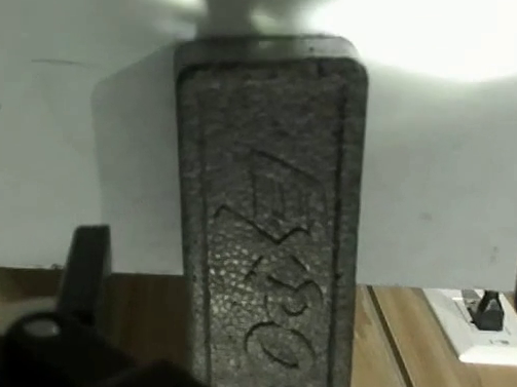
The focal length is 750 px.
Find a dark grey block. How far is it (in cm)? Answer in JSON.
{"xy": [269, 91], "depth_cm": 19.3}
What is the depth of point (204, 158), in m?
0.201
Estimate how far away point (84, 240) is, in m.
0.142
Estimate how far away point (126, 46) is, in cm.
22.2
